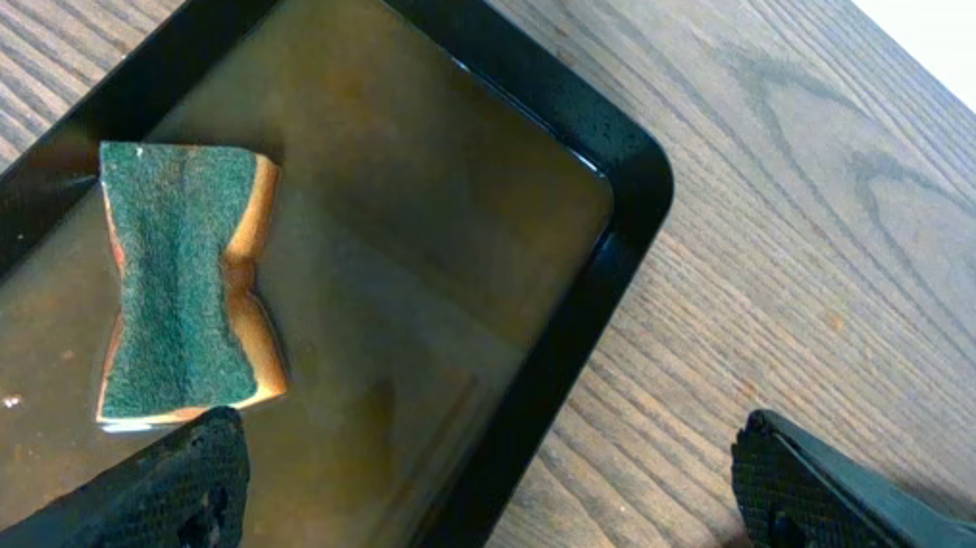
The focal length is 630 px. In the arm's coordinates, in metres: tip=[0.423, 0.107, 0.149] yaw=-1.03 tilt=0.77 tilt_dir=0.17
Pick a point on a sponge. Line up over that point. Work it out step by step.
Sponge: at (193, 362)
Spot straight below the gripper: (350, 405)
Offset right in the picture ≈ -0.054 m
Offset up in the picture ≈ 0.014 m
Picture right, in the arm's axes = (cos(yaw), sin(yaw)) = (cos(-1.03), sin(-1.03)) = (0.515, -0.857)
Picture up, in the arm's axes = (-sin(yaw), cos(yaw)) = (0.857, 0.515)
Move = offset right * picture right + offset up * picture up = -0.054 * (0.515, -0.857) + 0.014 * (0.857, 0.515) = (-0.016, 0.053) m
Goal = tip + move = (0.423, 0.107) + (-0.016, 0.053) = (0.407, 0.160) m
Length of the move = sqrt((-0.016)^2 + 0.053^2) = 0.055 m
Lined up before moving (within 0.02 m)? 0.055 >= 0.02, so no
